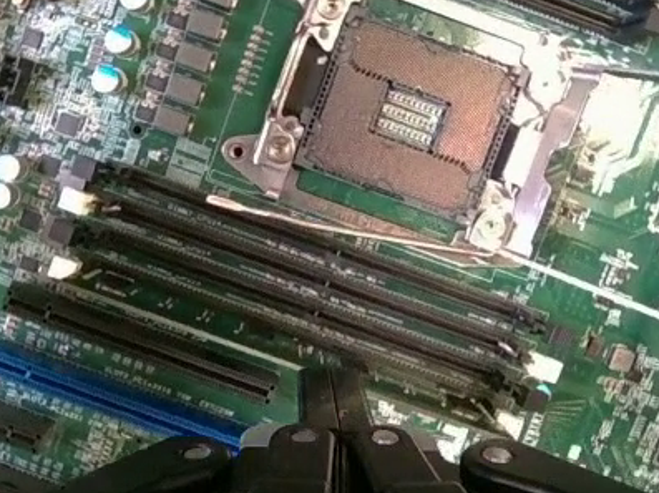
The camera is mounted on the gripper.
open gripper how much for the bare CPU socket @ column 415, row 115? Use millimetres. 58 mm.
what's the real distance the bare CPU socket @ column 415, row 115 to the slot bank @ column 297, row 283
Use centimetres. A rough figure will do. 6 cm.
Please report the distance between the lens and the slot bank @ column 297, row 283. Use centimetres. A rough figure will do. 21 cm.
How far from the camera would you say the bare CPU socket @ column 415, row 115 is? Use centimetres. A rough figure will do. 20 cm.
